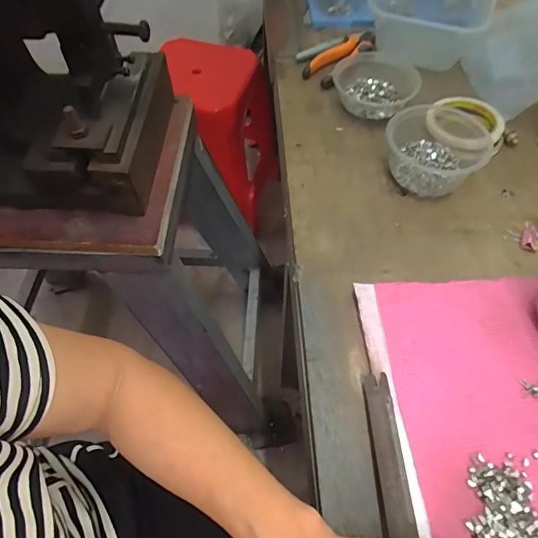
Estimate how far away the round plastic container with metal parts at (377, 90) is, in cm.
58.3
